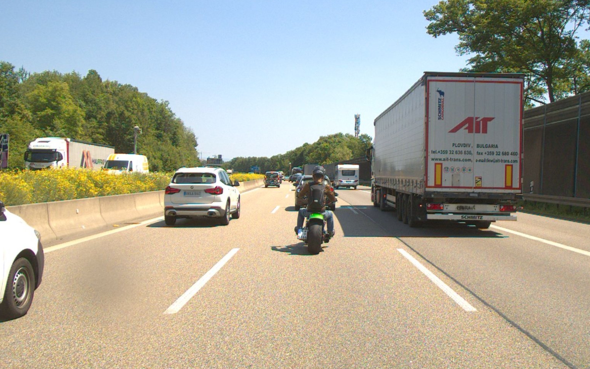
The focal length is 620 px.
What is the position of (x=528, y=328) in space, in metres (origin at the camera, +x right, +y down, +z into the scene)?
(2.36, 1.38, 6.15)

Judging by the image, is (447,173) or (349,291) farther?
(447,173)

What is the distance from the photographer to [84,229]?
15.9 metres

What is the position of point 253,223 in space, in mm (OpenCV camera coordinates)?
(-1316, 1155, 19662)

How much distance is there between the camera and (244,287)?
28.0 feet

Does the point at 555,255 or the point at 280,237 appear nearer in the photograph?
the point at 555,255

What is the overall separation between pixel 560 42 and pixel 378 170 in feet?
100

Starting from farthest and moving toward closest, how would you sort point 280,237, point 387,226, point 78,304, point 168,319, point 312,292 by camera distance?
point 387,226, point 280,237, point 312,292, point 78,304, point 168,319

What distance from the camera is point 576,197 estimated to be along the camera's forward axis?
23483mm

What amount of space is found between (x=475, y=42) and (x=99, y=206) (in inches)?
1656

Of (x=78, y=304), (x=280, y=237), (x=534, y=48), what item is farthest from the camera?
(x=534, y=48)

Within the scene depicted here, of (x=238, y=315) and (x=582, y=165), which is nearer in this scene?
(x=238, y=315)

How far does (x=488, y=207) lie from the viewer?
15460mm

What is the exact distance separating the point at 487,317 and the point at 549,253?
6354 mm

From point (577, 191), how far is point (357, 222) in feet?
40.5

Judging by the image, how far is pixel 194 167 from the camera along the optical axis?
18.0 meters

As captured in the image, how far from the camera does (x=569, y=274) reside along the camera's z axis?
9.49 meters

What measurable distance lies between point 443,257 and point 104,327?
7018mm

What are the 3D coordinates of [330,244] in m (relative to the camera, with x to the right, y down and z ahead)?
(0.72, 1.18, 12.66)

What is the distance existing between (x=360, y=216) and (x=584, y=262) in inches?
496

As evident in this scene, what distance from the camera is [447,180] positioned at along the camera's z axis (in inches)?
601

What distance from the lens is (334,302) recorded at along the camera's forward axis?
24.4 feet

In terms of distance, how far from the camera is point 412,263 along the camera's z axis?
10675 millimetres
